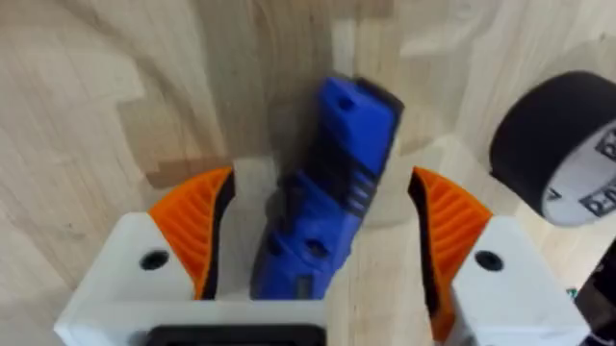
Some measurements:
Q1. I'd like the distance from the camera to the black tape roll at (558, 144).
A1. 190 mm

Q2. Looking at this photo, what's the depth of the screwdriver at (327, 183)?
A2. 179 mm

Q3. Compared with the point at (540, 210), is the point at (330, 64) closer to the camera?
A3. yes

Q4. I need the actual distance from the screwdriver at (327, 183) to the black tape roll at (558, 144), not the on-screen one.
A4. 127 mm

